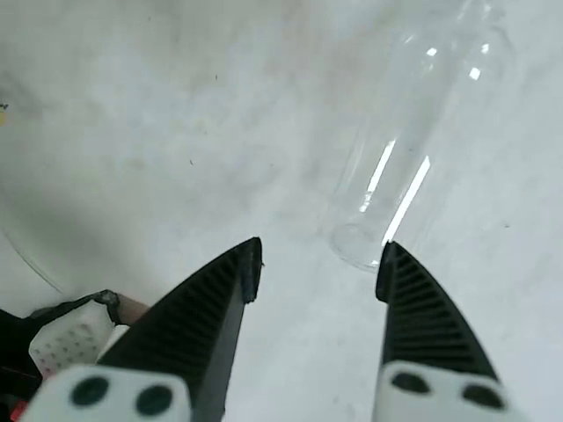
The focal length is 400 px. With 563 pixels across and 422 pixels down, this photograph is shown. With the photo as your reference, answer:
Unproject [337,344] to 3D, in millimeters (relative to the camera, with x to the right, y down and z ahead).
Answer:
(29, 79, 235)

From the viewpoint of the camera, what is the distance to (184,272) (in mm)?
219

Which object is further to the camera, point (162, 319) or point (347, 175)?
point (347, 175)

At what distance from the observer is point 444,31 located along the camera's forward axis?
0.155m

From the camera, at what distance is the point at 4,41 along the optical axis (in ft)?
0.548

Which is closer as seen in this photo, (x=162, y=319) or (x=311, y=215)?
(x=162, y=319)

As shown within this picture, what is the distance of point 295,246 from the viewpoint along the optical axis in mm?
206

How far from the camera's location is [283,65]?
16.4 centimetres

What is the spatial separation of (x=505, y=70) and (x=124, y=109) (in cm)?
16.1

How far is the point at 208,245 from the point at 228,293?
0.104 m

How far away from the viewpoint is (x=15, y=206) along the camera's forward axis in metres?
0.206

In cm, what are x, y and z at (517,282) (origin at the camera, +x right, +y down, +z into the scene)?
(11.8, 3.7, 20.6)

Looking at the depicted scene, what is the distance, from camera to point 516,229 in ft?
0.629

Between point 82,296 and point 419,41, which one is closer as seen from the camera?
point 419,41

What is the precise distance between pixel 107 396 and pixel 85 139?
0.147 metres

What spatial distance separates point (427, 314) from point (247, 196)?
115 mm

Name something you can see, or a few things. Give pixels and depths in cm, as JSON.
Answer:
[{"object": "bottle", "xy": [413, 131], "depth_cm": 17.3}]

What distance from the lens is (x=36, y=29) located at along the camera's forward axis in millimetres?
164
